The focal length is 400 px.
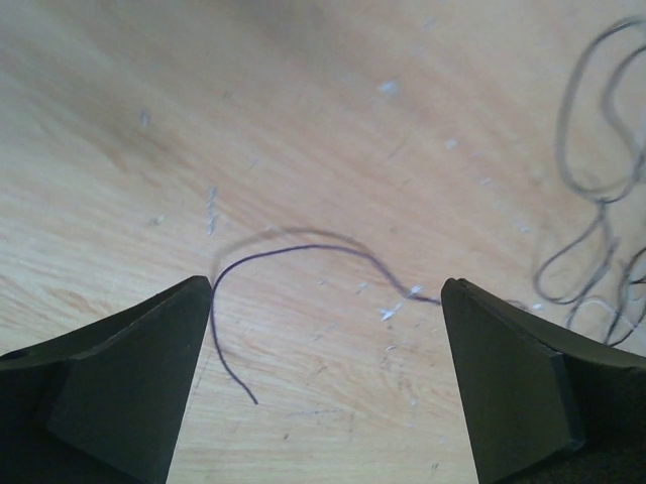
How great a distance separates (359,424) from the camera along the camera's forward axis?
334 millimetres

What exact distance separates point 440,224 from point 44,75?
0.818 ft

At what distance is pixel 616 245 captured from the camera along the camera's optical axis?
1.451ft

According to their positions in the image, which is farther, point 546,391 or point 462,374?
point 462,374

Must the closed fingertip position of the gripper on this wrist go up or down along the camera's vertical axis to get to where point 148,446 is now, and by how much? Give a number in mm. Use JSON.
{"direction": "down", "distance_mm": 34}

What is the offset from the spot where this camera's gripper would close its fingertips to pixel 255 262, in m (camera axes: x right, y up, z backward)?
(-0.034, 0.006, -0.083)

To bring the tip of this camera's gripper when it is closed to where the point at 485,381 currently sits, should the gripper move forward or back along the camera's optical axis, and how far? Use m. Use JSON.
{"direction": "back", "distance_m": 0.042}

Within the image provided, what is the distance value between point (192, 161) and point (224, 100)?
34 millimetres

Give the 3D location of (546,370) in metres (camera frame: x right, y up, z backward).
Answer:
(0.044, -0.025, -0.078)

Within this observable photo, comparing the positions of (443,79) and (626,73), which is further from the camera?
(626,73)

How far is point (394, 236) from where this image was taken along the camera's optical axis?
0.278 metres

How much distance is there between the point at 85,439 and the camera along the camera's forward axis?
0.074m

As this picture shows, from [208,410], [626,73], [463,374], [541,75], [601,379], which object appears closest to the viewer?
[601,379]

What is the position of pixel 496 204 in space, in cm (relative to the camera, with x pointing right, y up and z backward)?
(13.9, 3.1, -31.9)

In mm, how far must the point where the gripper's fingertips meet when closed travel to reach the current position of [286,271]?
97

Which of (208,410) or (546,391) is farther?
(208,410)

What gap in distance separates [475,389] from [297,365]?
18.0 cm

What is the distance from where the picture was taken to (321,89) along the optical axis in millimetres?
215

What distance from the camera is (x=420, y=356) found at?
341mm

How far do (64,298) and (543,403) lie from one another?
204mm

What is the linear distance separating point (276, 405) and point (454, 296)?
0.194m

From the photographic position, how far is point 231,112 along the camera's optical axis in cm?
19.7

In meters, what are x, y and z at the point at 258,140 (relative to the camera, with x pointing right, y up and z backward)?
(-0.034, 0.054, -0.209)

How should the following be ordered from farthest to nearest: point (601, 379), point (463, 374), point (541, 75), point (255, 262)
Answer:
point (541, 75)
point (255, 262)
point (463, 374)
point (601, 379)

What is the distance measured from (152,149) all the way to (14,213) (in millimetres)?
64

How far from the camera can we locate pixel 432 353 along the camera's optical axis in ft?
1.141

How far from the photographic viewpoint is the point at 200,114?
0.625ft
